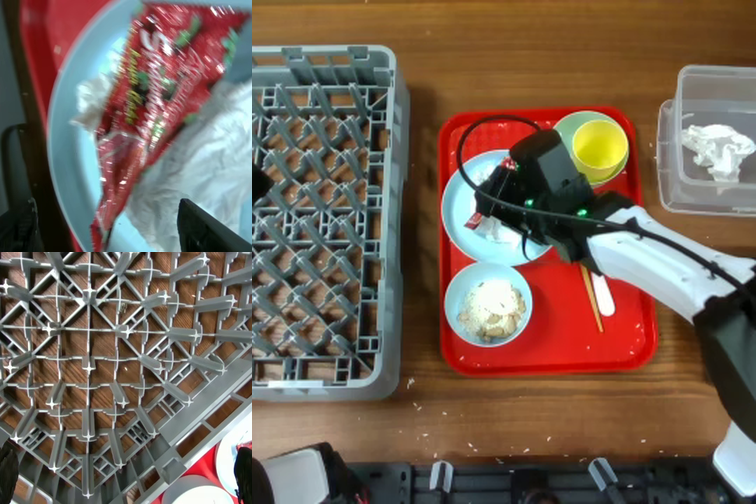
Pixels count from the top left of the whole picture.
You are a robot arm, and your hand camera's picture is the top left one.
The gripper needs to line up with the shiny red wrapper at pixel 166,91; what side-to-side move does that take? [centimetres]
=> 2.8 centimetres to the right, roughly.
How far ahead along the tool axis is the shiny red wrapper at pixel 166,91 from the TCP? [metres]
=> 0.034 metres ahead.
